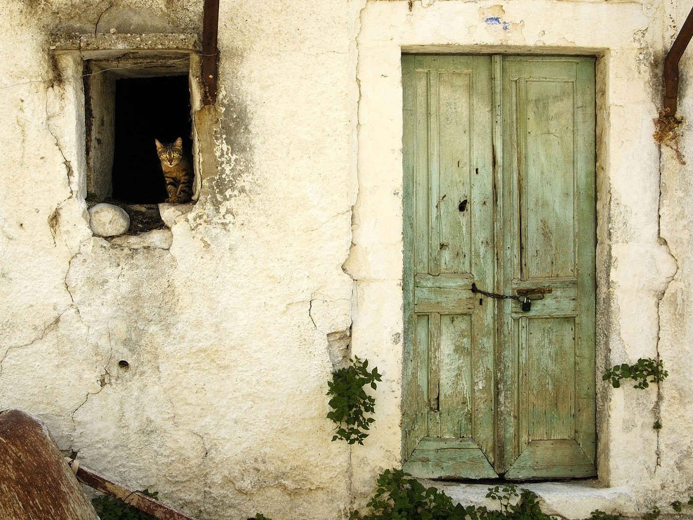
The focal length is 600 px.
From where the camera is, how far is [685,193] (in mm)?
3264

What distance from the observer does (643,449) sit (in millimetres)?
3286

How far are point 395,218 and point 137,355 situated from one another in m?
1.49

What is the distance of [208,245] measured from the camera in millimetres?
3015

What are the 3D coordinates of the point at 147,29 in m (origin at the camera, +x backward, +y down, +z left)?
(-2.97, -1.16, 1.00)

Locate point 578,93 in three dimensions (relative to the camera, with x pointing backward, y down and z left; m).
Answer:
(-3.35, -0.90, -1.26)

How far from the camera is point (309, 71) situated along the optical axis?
120 inches

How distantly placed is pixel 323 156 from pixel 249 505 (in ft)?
6.03

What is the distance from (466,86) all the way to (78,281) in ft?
7.43

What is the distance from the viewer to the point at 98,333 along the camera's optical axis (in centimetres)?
299

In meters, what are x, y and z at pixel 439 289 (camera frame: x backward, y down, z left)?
(-3.28, 0.16, -0.50)

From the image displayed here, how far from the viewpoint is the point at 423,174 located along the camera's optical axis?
10.7ft

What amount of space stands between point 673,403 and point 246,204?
248 cm

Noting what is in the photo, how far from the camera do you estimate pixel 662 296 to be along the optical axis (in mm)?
3276

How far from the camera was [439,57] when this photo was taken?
3.26 meters

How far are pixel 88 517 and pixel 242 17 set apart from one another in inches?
95.2

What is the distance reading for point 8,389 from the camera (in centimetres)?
296

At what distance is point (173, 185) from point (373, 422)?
5.45 feet
